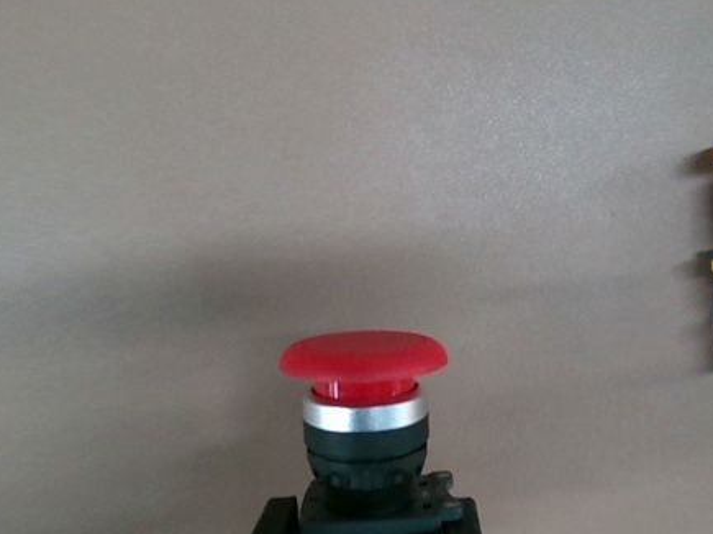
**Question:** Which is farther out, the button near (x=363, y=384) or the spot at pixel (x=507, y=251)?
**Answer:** the spot at pixel (x=507, y=251)

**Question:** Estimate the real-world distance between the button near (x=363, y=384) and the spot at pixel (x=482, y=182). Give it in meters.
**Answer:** 0.103 m

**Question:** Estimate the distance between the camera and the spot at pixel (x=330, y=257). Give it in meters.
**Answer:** 0.224 m

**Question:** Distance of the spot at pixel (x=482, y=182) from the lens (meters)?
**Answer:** 0.217 m

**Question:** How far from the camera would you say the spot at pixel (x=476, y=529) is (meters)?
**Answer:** 0.137 m

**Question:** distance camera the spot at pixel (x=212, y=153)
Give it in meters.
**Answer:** 0.224 m

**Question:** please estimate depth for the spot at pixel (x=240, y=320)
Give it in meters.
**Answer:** 0.228 m

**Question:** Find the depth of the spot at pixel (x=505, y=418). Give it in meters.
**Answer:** 0.223 m

